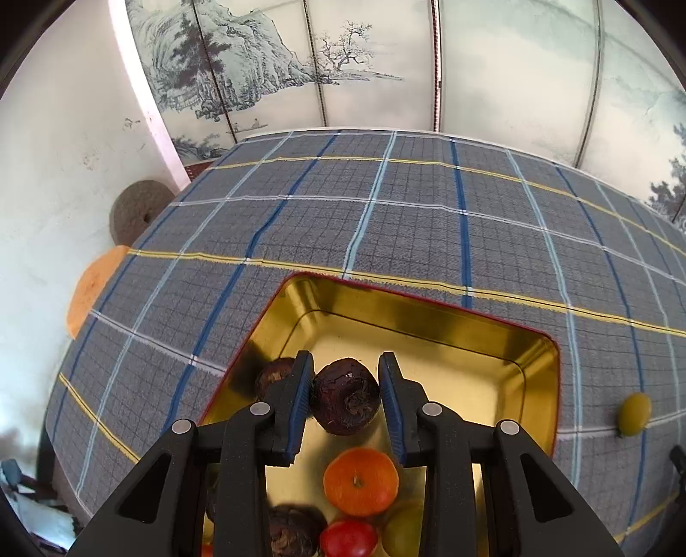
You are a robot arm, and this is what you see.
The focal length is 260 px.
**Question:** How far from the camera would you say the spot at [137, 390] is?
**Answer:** Around 174 millimetres

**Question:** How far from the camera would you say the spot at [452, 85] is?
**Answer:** Around 526 millimetres

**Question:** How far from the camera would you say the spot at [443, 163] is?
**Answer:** Around 326 millimetres

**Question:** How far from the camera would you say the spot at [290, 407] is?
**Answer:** Around 75 millimetres

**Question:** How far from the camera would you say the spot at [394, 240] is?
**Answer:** Around 242 millimetres

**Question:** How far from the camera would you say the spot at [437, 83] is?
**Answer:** Around 538 millimetres

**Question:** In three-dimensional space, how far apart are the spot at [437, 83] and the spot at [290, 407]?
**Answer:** Around 822 millimetres

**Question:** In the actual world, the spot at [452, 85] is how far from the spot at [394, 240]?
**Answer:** Around 652 millimetres

